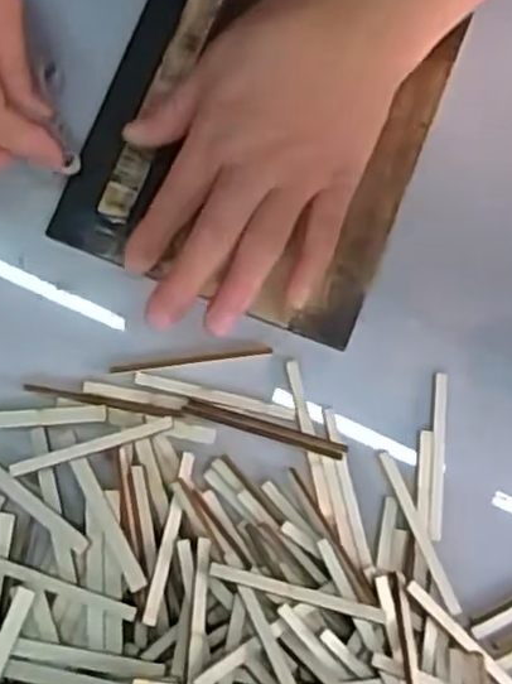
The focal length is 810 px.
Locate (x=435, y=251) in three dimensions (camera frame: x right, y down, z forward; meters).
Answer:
(0.090, -0.046, 0.414)

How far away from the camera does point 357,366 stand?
40.1 centimetres

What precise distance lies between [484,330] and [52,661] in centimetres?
25.7

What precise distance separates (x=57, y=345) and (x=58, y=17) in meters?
0.174

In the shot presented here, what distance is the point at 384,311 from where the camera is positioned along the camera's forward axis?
0.405 meters

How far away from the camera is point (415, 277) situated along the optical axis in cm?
41.1

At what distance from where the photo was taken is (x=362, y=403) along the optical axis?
0.397 meters

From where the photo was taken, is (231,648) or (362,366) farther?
(362,366)

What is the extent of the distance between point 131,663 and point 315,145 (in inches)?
9.64

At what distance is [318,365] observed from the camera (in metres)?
0.400

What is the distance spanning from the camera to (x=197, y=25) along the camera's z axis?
0.414 m

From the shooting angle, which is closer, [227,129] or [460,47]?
[227,129]

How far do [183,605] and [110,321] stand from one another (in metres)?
0.140

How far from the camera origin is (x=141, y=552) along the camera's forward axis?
0.372m

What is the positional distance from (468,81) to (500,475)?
0.198 m

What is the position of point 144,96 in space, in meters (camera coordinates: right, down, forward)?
(-0.057, -0.125, 0.409)

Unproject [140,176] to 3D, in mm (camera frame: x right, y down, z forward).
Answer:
(-58, -84, 404)

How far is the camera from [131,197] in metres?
0.403

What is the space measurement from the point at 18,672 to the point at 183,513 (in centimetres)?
10.0

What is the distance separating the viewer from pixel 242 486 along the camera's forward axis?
38.8cm

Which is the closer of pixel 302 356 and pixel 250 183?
pixel 250 183
